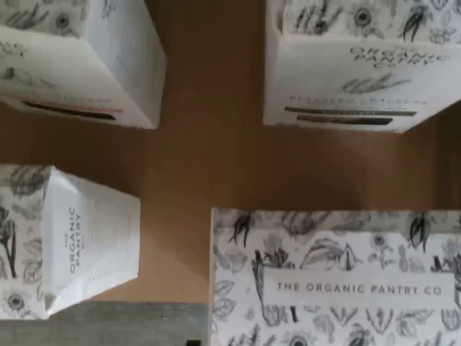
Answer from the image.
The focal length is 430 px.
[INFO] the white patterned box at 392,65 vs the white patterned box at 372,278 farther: the white patterned box at 392,65
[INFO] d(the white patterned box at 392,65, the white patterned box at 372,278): 120 mm
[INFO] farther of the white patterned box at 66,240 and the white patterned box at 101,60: the white patterned box at 101,60
